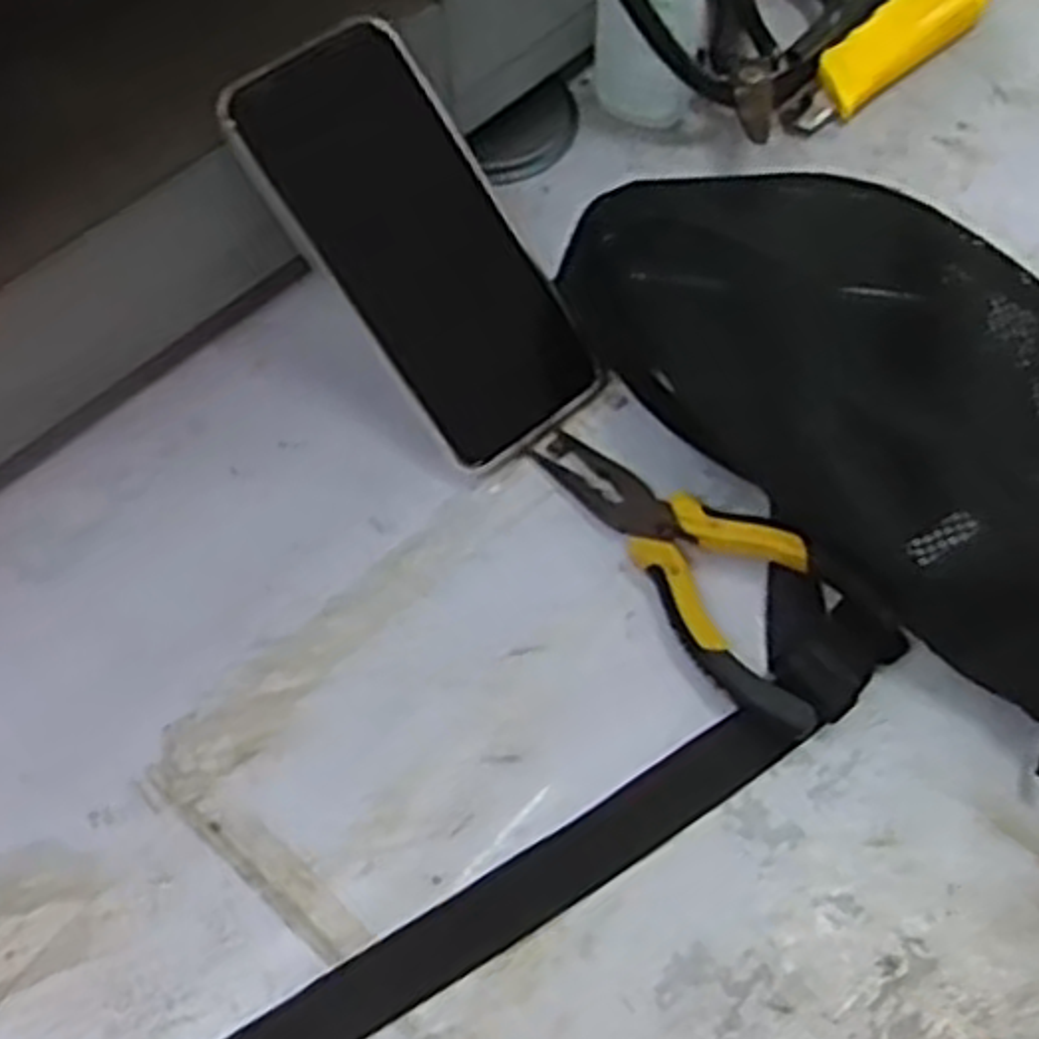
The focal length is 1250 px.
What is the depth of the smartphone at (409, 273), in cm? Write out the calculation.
Edge pixels: (291, 51), (539, 438)
Physical size parallel to the image plane ≈ 17.7 cm
Apparent size = sqrt((539 - 291)^2 + (438 - 51)^2) = 460 px
Depth = focal length * physical size / apparent size = 1250 * 17.7 / 460 = 48.1 cm
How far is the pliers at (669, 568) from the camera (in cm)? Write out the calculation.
Edge pixels: (556, 429), (849, 708)
Physical size parallel to the image plane ≈ 15.3 cm
Apparent size = sqrt((849 - 556)^2 + (708 - 429)^2) = 405 px
Depth = focal length * physical size / apparent size = 1250 * 15.3 / 405 = 47.2 cm
